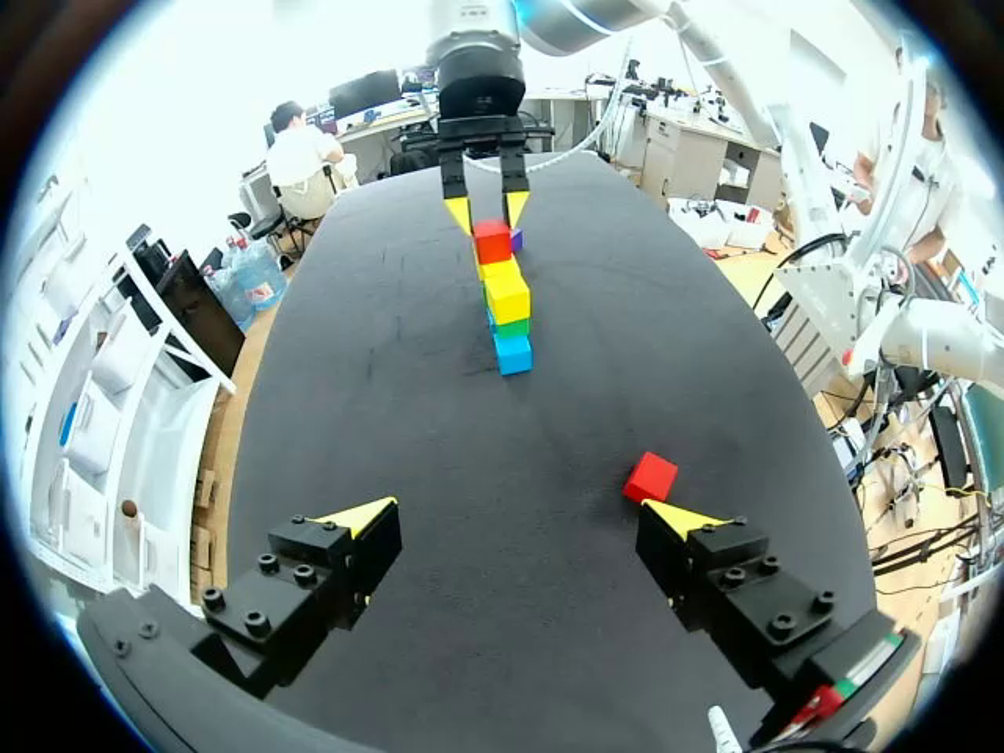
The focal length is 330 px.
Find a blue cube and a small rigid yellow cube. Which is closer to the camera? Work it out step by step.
Blue cube: pixel (513, 352), depth ≈ 30.1 cm
Small rigid yellow cube: pixel (507, 291), depth ≈ 25.9 cm
Compare the depths: 25.9 < 30.1
Answer: small rigid yellow cube
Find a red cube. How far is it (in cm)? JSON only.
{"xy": [650, 482], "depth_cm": 22.7}
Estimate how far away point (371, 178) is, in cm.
233.9
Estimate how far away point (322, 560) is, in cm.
6.3
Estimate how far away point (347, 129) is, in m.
1.670
